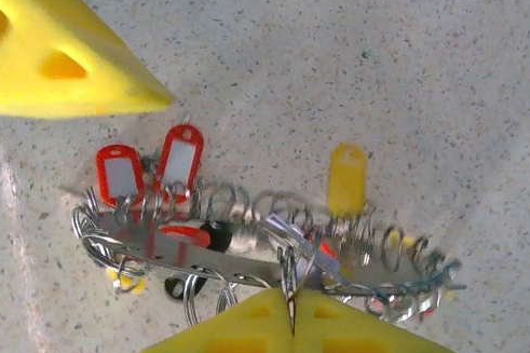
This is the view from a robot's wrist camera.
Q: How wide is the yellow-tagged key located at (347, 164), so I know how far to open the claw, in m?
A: Approximately 0.02 m
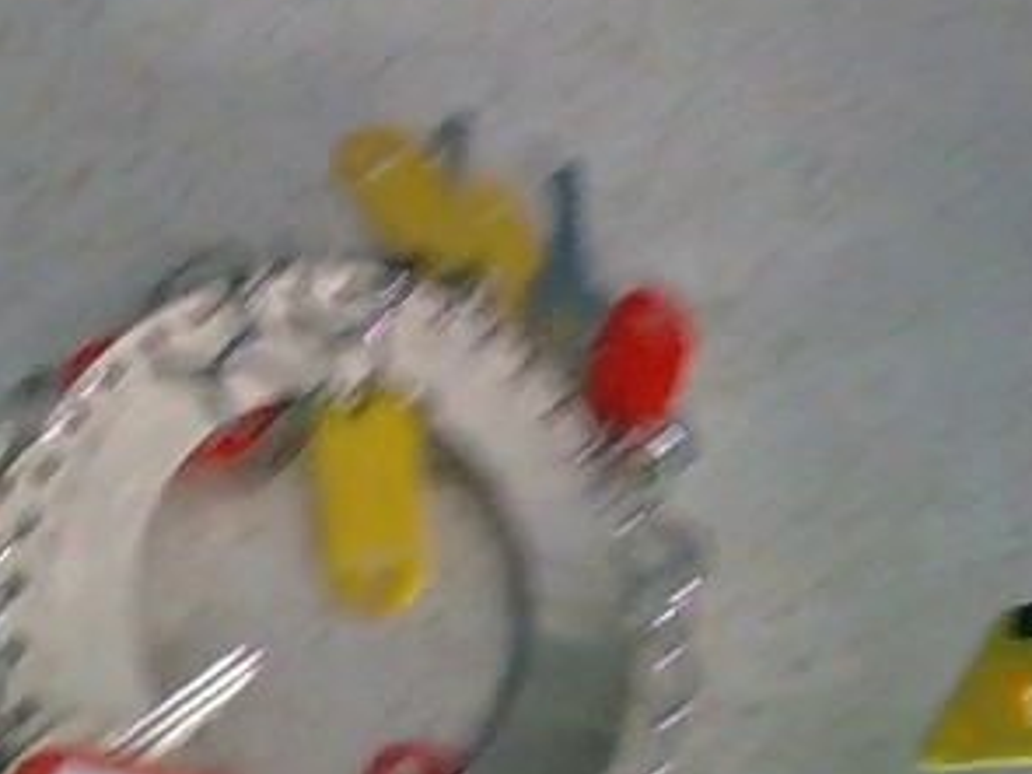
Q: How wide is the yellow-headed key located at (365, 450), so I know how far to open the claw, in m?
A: Approximately 0.02 m
